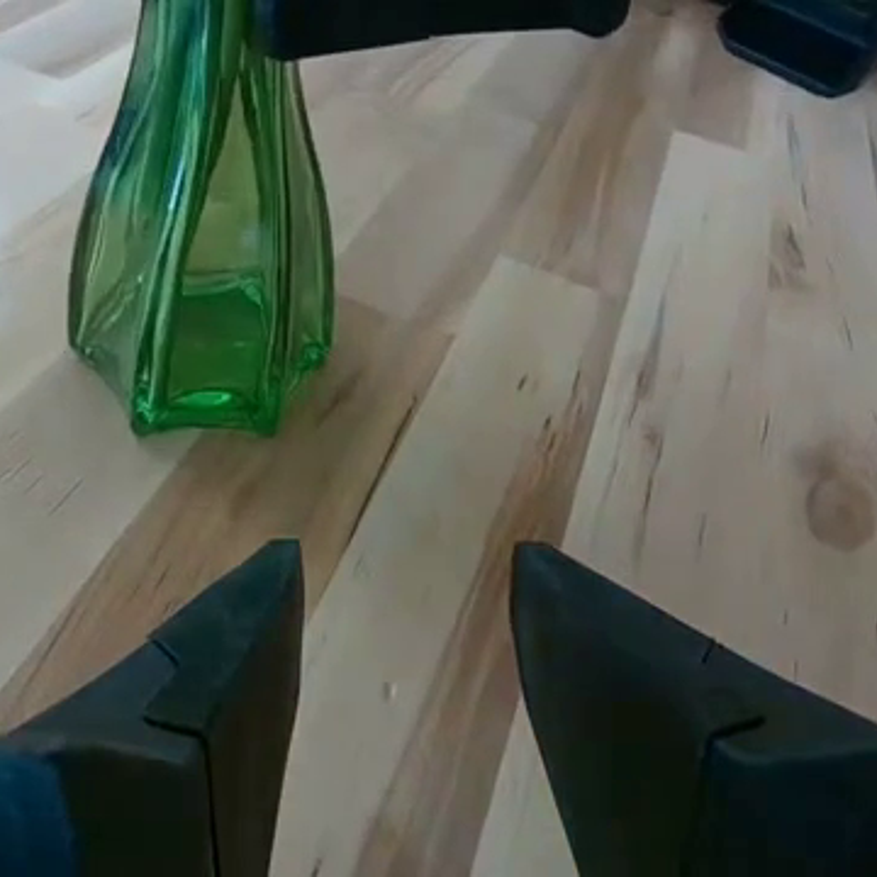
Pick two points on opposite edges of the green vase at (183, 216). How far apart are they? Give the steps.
Real span ≈ 5.3 cm
Opposite edges: (84, 216), (327, 216)
Span in the image = 327 - 84 = 243 px
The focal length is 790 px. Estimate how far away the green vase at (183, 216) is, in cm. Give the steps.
Distance from the camera = focal length · real span / span in the image = 790 · 5.3 / 243 = 17.2 cm
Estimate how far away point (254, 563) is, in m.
0.095
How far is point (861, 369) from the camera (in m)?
0.249
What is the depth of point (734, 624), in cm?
17.6
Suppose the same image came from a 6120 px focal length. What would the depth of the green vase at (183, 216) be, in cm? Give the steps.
Distance from the camera = focal length · real span / span in the image = 6120 · 5.3 / 243 = 133.5 cm
